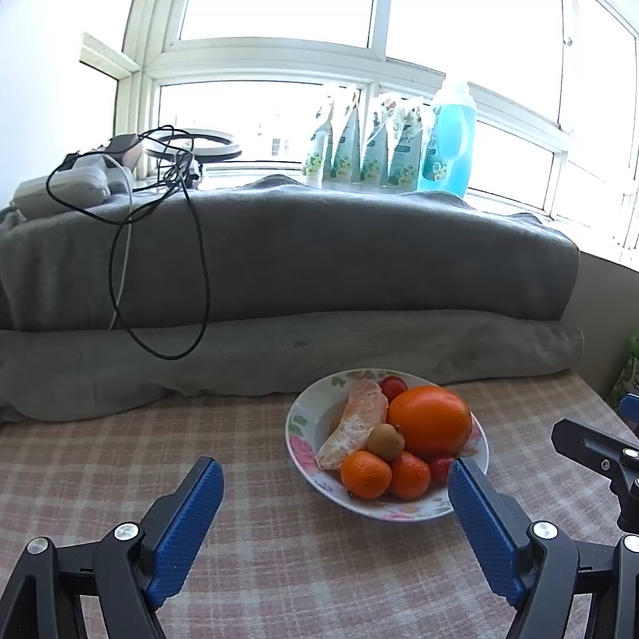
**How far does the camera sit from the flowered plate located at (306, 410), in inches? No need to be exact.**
12 inches

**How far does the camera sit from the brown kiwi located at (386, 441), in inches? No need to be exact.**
10 inches

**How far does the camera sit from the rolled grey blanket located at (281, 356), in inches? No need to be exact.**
13 inches

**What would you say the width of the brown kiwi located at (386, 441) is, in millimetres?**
28 millimetres

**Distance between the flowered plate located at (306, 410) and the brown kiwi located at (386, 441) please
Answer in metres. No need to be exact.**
0.09 metres

